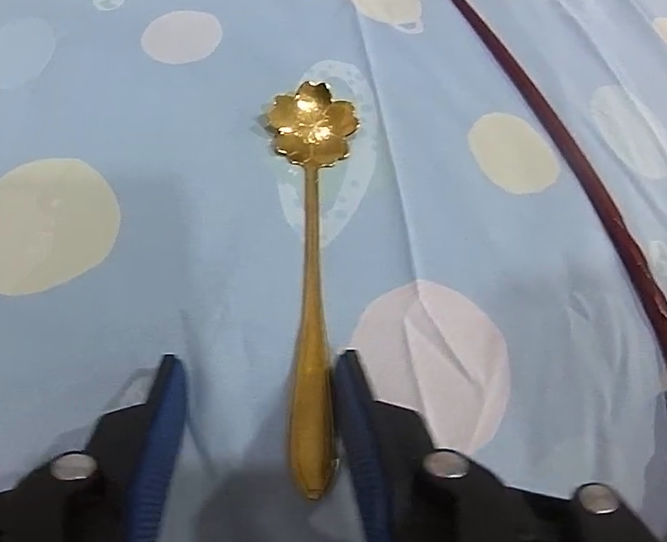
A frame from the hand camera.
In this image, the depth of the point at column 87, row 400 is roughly 12 cm.
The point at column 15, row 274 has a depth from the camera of 13 cm.
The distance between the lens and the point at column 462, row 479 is 8 cm.
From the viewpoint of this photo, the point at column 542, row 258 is 16 cm away.
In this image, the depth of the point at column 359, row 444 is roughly 10 cm.
